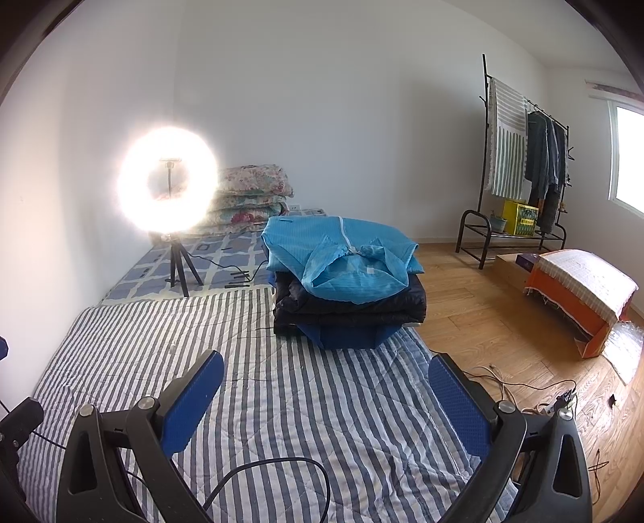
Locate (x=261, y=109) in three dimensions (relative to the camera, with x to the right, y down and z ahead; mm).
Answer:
(-393, -1127, 1352)

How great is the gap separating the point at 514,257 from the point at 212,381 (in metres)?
2.00

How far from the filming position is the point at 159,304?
2.141 feet

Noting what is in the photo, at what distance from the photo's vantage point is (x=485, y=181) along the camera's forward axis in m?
1.48

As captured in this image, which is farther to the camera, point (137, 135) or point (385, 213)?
point (385, 213)

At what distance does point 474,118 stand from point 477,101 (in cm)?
17.7

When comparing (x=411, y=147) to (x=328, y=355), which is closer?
(x=328, y=355)

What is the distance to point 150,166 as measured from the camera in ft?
1.85

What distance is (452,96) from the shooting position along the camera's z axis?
1.41m

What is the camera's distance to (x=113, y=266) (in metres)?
0.77

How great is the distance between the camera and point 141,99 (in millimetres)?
792

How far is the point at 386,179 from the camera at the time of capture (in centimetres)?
172.5

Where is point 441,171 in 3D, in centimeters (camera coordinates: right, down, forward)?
(99.4, -87.2, 173.5)

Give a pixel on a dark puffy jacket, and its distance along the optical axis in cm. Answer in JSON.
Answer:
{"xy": [350, 309], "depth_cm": 46.3}

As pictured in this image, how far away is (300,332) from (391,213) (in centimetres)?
156.2

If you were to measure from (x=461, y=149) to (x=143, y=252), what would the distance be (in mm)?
2377

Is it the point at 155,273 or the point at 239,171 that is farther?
the point at 239,171

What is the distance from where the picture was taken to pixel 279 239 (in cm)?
58.8
